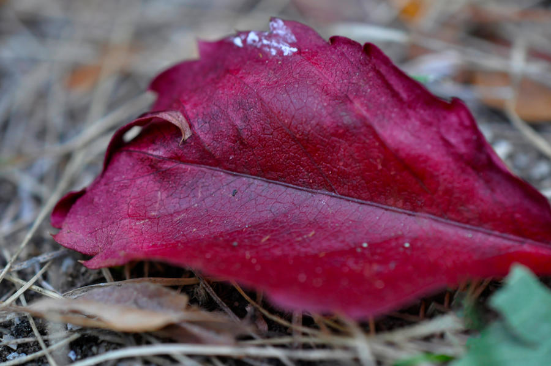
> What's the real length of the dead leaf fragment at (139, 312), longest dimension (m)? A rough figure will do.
approx. 0.03 m
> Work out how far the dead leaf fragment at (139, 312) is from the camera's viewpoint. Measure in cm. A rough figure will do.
approx. 8 cm
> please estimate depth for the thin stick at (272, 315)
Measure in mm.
approx. 89 mm
